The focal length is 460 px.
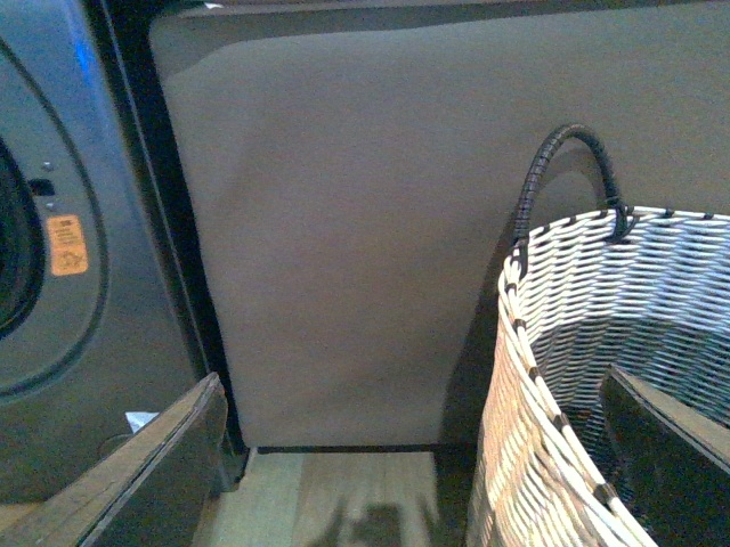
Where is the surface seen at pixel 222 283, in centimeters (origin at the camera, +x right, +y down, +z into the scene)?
(-12.0, 0.4, 38.1)

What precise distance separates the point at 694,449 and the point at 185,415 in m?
0.088

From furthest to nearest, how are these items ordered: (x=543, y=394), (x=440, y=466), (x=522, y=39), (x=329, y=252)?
(x=440, y=466) → (x=329, y=252) → (x=522, y=39) → (x=543, y=394)

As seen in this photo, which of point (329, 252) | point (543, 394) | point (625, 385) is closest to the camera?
point (625, 385)

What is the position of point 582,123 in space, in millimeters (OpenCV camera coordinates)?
(143, -102, 296)

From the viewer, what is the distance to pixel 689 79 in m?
0.284

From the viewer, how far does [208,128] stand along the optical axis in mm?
306

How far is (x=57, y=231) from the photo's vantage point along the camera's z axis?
0.348 metres

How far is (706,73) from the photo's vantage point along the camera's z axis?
0.927 feet

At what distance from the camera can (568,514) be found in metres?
0.181

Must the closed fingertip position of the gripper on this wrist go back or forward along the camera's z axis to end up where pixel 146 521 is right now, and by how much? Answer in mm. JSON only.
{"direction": "back", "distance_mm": 34}

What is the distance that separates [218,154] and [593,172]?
0.865 feet

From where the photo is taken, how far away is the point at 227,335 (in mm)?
412

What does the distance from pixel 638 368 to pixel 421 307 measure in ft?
0.808

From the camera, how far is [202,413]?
0.271ft

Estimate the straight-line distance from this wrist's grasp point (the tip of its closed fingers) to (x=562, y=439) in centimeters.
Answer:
12.4

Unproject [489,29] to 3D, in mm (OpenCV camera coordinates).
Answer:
(75, -150, 270)

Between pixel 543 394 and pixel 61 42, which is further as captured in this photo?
pixel 61 42

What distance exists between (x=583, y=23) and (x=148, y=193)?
12.37 inches

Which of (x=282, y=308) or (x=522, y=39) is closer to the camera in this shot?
(x=522, y=39)

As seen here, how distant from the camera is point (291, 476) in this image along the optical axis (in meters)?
0.587

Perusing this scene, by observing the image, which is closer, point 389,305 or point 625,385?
point 625,385

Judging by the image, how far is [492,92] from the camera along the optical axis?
11.30 inches

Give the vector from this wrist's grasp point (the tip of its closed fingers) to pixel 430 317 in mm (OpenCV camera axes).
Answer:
(47, 10, 285)

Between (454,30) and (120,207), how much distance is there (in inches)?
10.36

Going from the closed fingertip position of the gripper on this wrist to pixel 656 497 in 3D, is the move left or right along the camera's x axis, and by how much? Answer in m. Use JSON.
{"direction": "right", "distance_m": 0.044}

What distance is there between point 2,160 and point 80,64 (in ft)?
0.319
